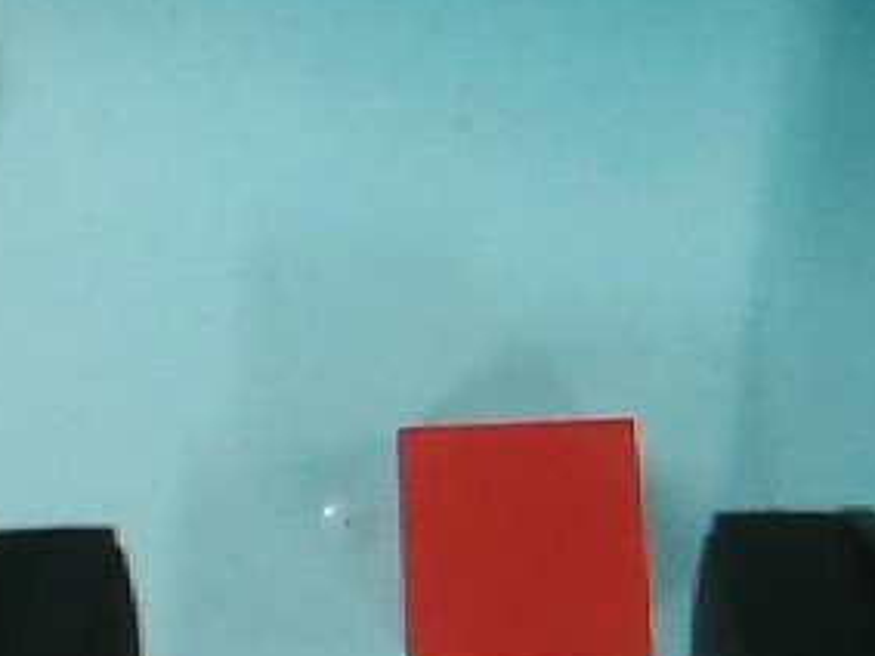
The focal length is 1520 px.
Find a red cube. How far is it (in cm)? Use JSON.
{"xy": [527, 512], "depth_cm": 21.9}
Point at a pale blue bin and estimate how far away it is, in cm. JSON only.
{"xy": [759, 1], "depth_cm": 27.2}
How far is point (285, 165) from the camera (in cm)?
26.3
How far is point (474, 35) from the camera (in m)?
0.269
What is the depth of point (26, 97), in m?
0.264
